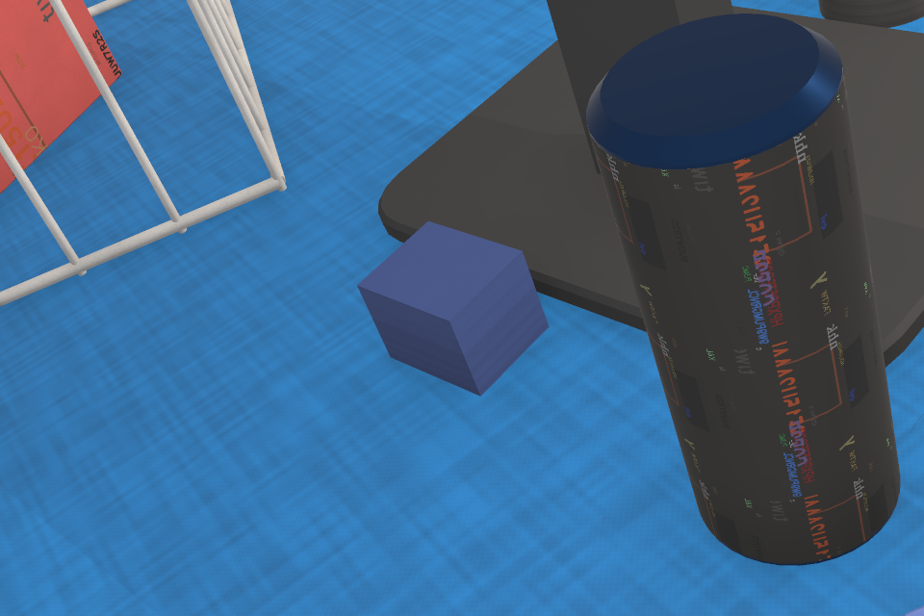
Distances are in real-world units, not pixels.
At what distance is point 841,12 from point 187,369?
288 mm

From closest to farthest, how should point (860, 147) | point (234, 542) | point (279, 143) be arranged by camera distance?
point (234, 542), point (860, 147), point (279, 143)

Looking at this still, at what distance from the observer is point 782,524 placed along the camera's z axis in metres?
0.315

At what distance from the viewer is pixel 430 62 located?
1.959 ft

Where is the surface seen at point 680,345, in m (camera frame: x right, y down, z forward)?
(0.049, 0.008, 0.288)

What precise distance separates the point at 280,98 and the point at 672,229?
1.262ft

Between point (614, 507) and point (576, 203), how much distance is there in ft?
0.444

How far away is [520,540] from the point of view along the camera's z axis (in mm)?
364

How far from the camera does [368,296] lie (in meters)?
0.423

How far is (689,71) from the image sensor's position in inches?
10.53

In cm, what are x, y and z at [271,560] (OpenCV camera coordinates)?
(-5.7, 7.6, 38.8)

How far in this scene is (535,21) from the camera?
0.596 metres

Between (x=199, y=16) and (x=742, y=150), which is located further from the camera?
(x=199, y=16)

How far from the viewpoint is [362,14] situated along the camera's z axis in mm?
658

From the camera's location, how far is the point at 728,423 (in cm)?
29.7

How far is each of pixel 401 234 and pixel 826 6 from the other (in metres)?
0.194

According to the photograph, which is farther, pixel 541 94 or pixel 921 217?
pixel 541 94
